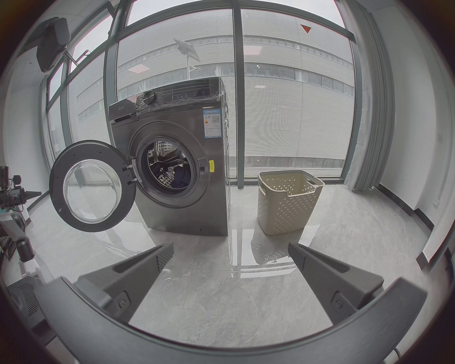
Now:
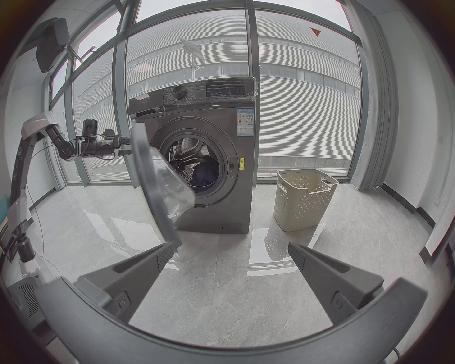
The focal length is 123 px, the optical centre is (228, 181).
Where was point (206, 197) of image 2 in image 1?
[181, 199]
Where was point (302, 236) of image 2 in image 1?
[286, 240]
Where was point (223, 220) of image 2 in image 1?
[201, 221]
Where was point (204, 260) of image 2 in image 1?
[181, 261]
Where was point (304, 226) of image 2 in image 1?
[288, 229]
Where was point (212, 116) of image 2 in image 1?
[180, 119]
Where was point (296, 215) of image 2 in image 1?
[277, 218]
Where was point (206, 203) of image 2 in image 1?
[182, 205]
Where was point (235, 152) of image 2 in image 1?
[204, 154]
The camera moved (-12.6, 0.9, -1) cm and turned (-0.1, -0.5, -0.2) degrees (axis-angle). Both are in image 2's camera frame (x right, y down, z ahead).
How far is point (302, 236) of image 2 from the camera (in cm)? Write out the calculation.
Match in image 1: (286, 240)
Lens distortion: too large to triangulate
Depth ≈ 71.0 cm
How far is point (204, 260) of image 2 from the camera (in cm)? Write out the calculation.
Match in image 1: (181, 261)
Lens distortion: too large to triangulate
Depth ≈ 61.2 cm
